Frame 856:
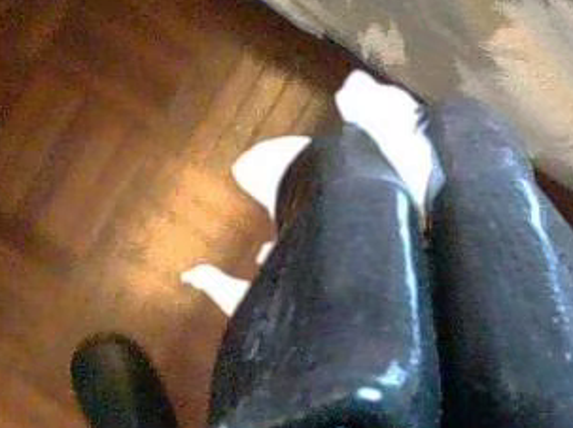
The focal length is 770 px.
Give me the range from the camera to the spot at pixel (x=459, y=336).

The spot at pixel (x=459, y=336) has a depth from the camera of 5.9 cm.

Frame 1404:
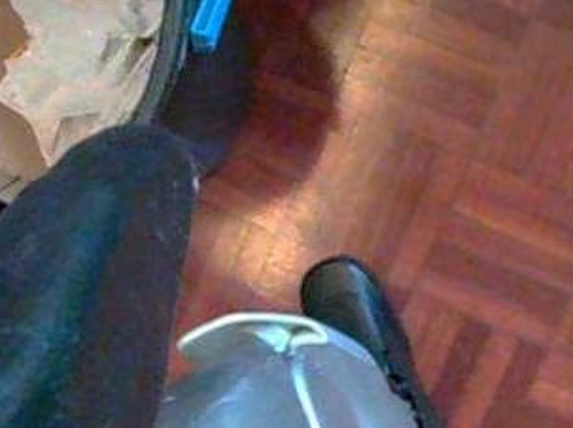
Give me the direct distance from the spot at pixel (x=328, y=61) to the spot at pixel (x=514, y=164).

distance from the spot at pixel (x=328, y=61) to the spot at pixel (x=514, y=164) is roughly 17.5 cm

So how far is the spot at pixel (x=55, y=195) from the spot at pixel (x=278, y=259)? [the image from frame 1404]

The distance of the spot at pixel (x=55, y=195) from the spot at pixel (x=278, y=259) is about 57.0 cm.

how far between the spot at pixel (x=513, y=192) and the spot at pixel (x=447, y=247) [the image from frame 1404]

Measured in 3D, the distance from the spot at pixel (x=513, y=192) to the spot at pixel (x=447, y=247) is 7.0 cm.

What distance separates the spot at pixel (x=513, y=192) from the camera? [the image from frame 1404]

In camera coordinates, the spot at pixel (x=513, y=192) has a depth of 60.3 cm.

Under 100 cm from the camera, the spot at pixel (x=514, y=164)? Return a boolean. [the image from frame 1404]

true

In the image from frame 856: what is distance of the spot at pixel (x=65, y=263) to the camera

The camera sees the spot at pixel (x=65, y=263) at a depth of 69.9 cm.

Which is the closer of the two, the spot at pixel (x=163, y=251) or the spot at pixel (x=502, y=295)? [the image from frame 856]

Of the spot at pixel (x=163, y=251) and the spot at pixel (x=502, y=295), nearest the camera position is the spot at pixel (x=502, y=295).

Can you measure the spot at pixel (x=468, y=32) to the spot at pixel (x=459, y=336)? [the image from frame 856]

The 3D distance between the spot at pixel (x=468, y=32) and the spot at pixel (x=459, y=336) comes to 33.9 cm.

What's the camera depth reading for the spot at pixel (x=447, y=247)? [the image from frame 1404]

The spot at pixel (x=447, y=247) sits 61.5 cm from the camera.

